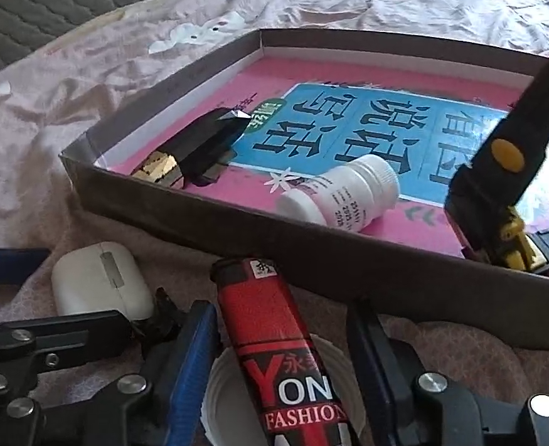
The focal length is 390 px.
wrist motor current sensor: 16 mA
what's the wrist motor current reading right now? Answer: the wrist motor current is 16 mA.
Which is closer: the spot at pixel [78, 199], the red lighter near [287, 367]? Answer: The red lighter near [287, 367]
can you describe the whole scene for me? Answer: a dark-rimmed tray with a pink and blue printed inside sits on soft, wrinkled fabric, holding a small white bottle and some dark items. in front of it is a red and black object with lettering, with a round white thing under it and a whitish rounded object off to the left. black gripper parts show along the bottom of the view.
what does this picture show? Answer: it shows a close view of a black gripper around a red and black lettered object, next to a tray with a small white bottle and other bits in it.
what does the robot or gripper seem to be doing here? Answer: it looks like it's about to pick up the red and black object in front of the tray.
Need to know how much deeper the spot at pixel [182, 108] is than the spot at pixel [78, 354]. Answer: 15.2 centimeters
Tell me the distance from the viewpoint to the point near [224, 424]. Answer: 9.9 centimeters
